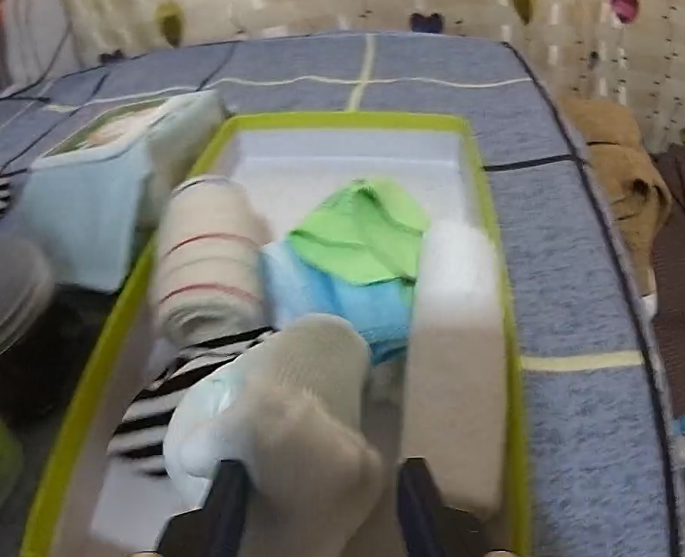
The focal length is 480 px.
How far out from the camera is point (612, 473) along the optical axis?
0.15 m

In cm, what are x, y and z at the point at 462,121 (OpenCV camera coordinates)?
(7.7, -10.2, 28.7)

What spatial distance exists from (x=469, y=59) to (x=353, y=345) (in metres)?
0.44

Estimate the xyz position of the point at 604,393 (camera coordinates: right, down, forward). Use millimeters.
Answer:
(109, 43, 171)

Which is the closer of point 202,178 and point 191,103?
point 202,178

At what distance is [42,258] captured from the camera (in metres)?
0.18

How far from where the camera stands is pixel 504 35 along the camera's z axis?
59.0 cm

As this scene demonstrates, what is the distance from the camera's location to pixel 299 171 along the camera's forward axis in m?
0.30

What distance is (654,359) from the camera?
0.18 m

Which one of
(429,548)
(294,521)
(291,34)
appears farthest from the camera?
(291,34)

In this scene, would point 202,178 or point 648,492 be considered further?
point 202,178

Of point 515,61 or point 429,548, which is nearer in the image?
point 429,548

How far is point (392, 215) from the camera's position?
20.6 centimetres

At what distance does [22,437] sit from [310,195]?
207mm

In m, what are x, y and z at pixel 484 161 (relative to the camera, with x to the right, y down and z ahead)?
(0.095, -0.080, 0.304)

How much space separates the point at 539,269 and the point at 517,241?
2.4cm

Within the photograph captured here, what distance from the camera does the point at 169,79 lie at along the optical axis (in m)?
0.49

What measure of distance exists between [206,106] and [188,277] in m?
0.16

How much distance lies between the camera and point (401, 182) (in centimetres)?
29.2

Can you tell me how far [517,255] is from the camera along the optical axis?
238 millimetres

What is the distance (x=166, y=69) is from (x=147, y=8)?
16.4 centimetres

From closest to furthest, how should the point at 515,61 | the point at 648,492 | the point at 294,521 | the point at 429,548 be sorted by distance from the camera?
the point at 429,548 < the point at 294,521 < the point at 648,492 < the point at 515,61

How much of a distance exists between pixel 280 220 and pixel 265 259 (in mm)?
76
